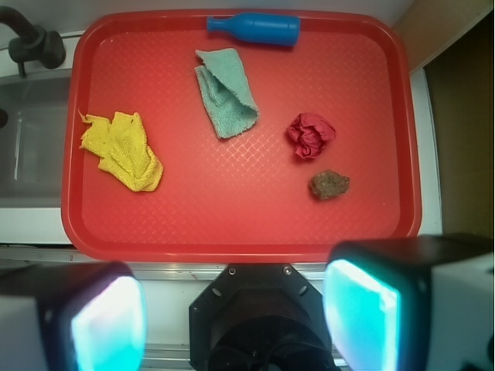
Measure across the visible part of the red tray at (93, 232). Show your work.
Real span ≈ 40.9 cm
Edges: (66, 136), (414, 136)
Span in pixels = 414 − 66 = 348 px
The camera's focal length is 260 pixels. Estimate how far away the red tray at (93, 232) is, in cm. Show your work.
Distance = focal length × real span / span in pixels = 260 × 40.9 / 348 = 30.6 cm
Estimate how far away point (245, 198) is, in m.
0.292
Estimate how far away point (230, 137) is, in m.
0.298
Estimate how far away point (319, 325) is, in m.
0.249
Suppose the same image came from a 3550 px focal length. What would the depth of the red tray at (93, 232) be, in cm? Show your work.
Distance = focal length × real span / span in pixels = 3550 × 40.9 / 348 = 417.2 cm
